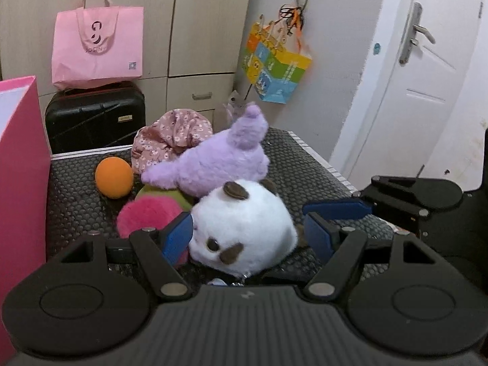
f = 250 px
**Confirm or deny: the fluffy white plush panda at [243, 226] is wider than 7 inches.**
no

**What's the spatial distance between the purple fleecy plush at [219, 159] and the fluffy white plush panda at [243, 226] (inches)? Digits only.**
2.0

